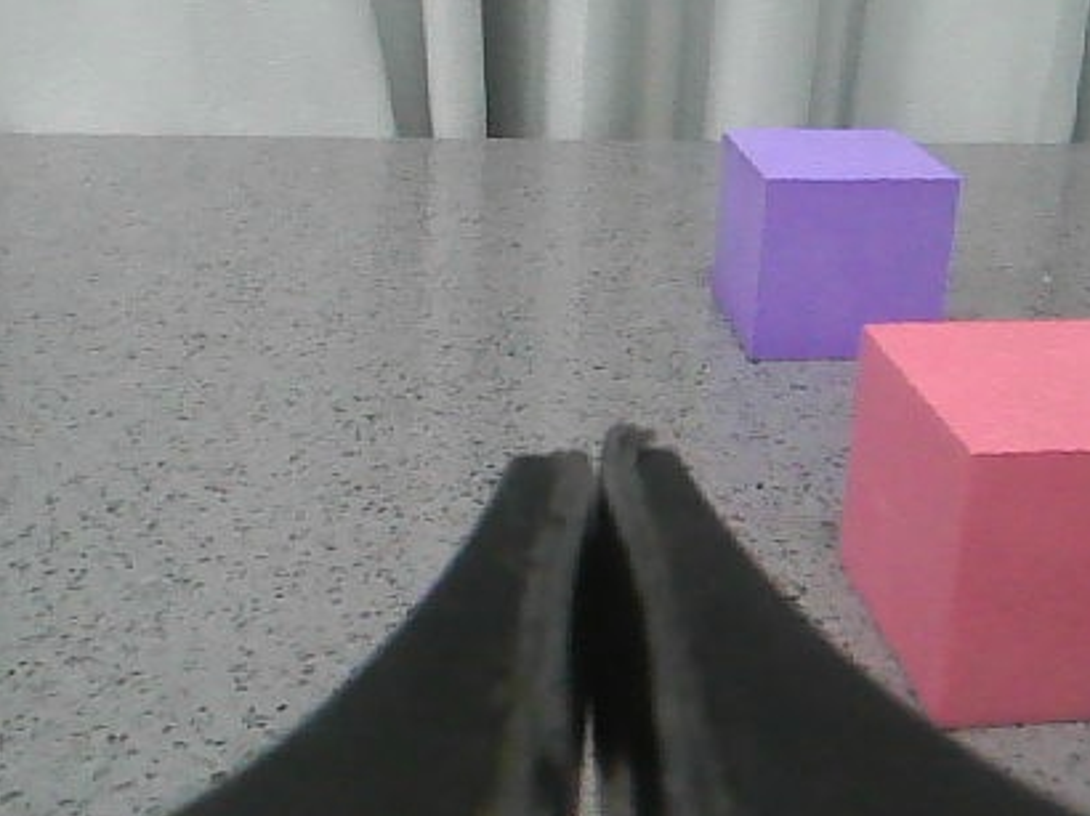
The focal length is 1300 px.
**Question:** If you sort the pink-red cube @ 1056,516 and the purple cube @ 833,213 by x ascending, which is at index 0, the purple cube @ 833,213 or the pink-red cube @ 1056,516?
1) the pink-red cube
2) the purple cube
**Answer:** 2

**Question:** To reach the pink-red cube @ 1056,516 starting at the purple cube @ 833,213, which would be the wrong way to move in the image, left or right?
1) left
2) right
**Answer:** 1

**Question:** Turn the image upside down: which of the pink-red cube @ 1056,516 or the purple cube @ 833,213 would now appear higher?
1) the pink-red cube
2) the purple cube
**Answer:** 1

**Question:** Would `dist(the purple cube @ 833,213) > dist(the pink-red cube @ 1056,516)` evaluate to true, with dist measured from the camera?
1) yes
2) no
**Answer:** 1

**Question:** Relative to the pink-red cube @ 1056,516, does the purple cube @ 833,213 belong to the background or the foreground of the shot?
1) the foreground
2) the background
**Answer:** 2

